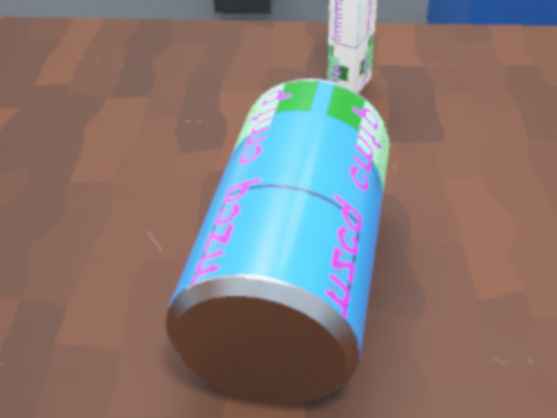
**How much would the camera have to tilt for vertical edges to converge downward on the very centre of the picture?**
~48°

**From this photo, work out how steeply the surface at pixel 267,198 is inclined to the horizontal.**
~8°

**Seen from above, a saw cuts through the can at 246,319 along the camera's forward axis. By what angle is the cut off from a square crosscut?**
~78°

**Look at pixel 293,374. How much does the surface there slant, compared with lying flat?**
~90°

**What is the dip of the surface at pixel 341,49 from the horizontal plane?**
~90°

